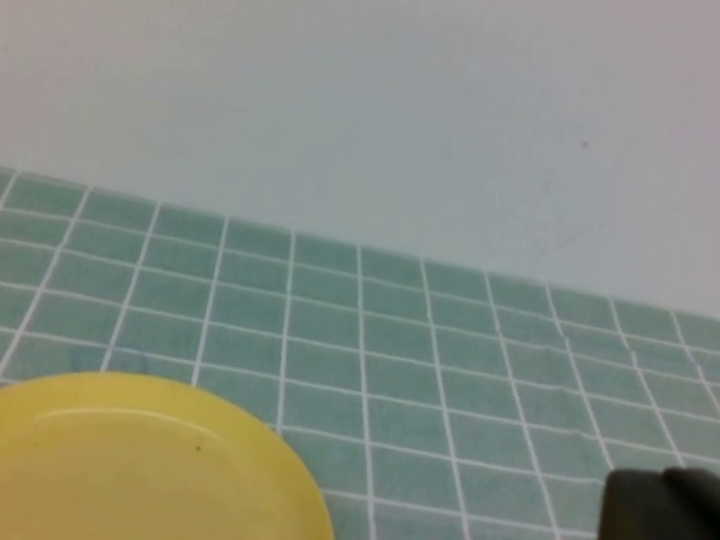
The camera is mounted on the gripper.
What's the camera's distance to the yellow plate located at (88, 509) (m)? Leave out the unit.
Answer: 0.372
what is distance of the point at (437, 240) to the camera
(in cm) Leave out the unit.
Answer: 63.4
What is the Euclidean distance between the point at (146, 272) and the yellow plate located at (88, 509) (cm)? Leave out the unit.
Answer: 19.8
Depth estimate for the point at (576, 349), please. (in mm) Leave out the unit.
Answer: 596
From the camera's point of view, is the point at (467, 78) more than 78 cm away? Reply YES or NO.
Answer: NO
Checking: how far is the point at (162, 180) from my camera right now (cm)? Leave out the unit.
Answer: 60.0
